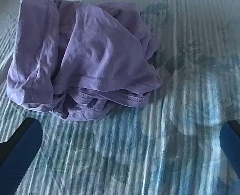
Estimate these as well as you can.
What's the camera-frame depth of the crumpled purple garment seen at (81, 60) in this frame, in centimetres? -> It's 23.3 centimetres away.
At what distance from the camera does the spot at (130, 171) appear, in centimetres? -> Close to 23.5 centimetres.
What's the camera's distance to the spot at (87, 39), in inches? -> I'd estimate 9.1 inches.
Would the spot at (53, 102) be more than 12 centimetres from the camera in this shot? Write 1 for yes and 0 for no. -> 1
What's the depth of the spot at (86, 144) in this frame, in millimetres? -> Its depth is about 258 millimetres.
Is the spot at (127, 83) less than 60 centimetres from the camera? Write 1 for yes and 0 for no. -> 1
